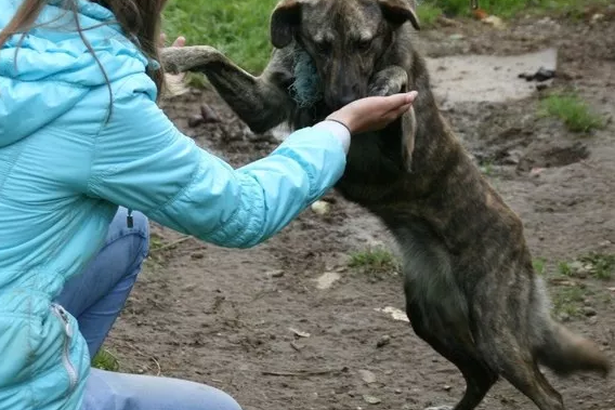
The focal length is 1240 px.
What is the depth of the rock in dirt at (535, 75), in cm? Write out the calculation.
Endpoints: (521, 79), (554, 69)
True size ≈ 26.0 cm
Size in the image = √((554 − 521)² + (79 − 69)²) = 34 px
Distance = focal length × true size ÷ size in the image = 1240 × 26.0 ÷ 34 = 948.2 cm
